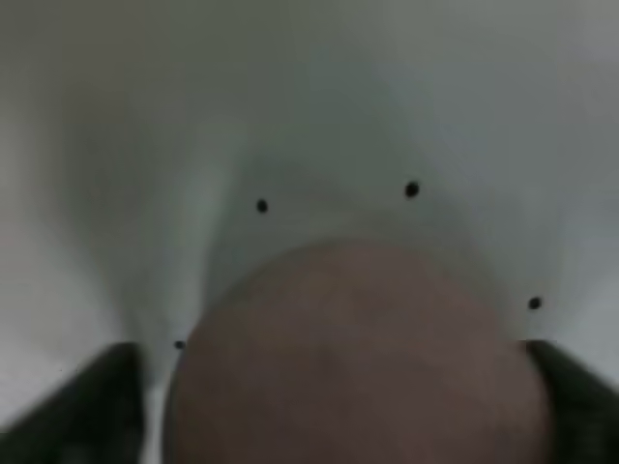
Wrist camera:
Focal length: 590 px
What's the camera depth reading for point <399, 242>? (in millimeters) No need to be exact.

105 millimeters

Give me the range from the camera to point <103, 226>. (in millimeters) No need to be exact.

101 millimeters

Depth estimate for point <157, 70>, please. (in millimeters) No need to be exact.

96 millimeters

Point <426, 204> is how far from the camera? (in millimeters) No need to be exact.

103 millimeters

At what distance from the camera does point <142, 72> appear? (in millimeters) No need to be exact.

96 millimeters

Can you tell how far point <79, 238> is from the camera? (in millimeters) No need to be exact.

102 millimeters

